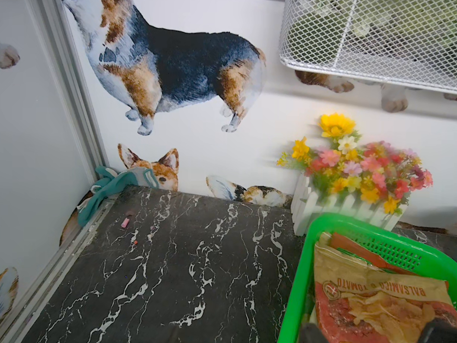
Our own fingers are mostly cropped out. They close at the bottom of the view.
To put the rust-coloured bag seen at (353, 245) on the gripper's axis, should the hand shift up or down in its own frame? down
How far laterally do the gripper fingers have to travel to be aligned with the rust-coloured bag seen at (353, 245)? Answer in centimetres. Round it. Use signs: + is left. -20
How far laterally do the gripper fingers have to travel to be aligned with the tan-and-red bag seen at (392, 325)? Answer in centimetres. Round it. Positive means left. -21
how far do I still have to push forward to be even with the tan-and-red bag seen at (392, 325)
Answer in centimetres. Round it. 17
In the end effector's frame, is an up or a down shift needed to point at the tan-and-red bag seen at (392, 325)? down
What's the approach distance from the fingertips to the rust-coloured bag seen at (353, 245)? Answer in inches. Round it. 12
